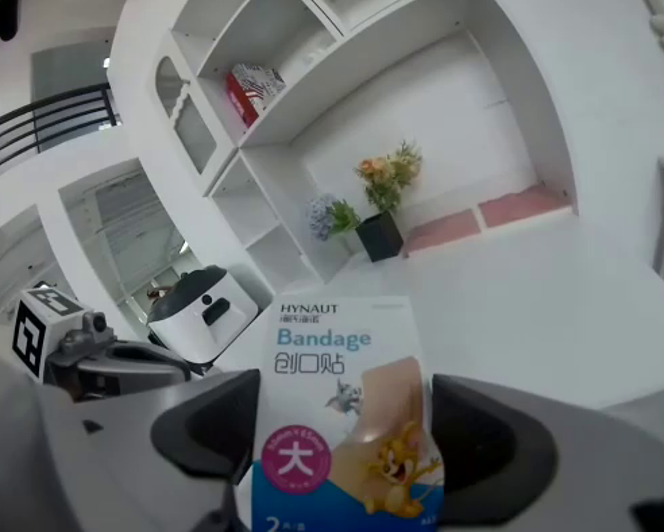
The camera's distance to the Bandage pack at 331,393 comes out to 78 millimetres.
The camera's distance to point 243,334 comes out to 686 millimetres.
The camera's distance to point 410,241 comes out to 574 millimetres.
